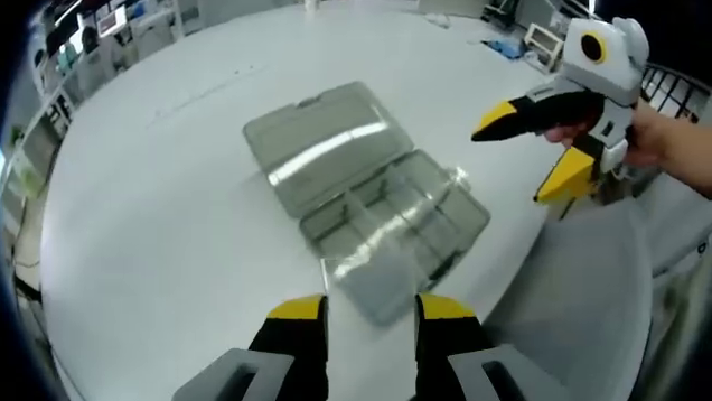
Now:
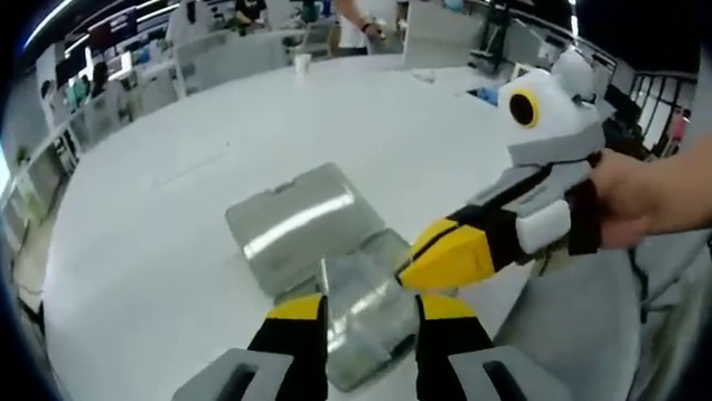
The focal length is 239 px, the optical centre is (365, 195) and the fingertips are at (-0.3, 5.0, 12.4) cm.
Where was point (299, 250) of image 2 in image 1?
[326, 167]
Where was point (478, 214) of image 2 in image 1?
[533, 107]
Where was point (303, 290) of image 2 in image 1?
[331, 208]
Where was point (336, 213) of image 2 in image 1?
[364, 133]
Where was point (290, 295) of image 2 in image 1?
[317, 215]
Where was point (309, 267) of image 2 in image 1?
[337, 185]
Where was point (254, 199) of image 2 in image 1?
[275, 114]
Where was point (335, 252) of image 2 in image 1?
[364, 170]
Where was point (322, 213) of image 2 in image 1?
[349, 132]
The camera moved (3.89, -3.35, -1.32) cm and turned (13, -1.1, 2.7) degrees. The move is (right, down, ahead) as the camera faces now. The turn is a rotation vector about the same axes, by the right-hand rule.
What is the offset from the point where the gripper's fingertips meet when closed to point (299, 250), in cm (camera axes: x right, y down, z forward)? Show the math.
In image 1: (326, 167)
Lens distortion: too large to triangulate
Depth: about 26.0 cm
Right of the camera: about -7.5 cm
Down from the camera: about 6.3 cm
From the fingertips = (right, down, depth) - fingertips = (-7.5, 6.3, 26.0) - (-0.3, 5.0, 12.4) = (-7.2, 1.3, 13.6) cm
Between the fingers? no
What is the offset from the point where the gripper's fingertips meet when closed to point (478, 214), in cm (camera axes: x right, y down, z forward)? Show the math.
In image 1: (533, 107)
Lens distortion: too large to triangulate
Depth: about 14.1 cm
Right of the camera: about 7.3 cm
Down from the camera: about 1.2 cm
From the fingertips = (right, down, depth) - fingertips = (7.3, 1.2, 14.1) - (-0.3, 5.0, 12.4) = (7.6, -3.8, 1.7) cm
Between the fingers? no
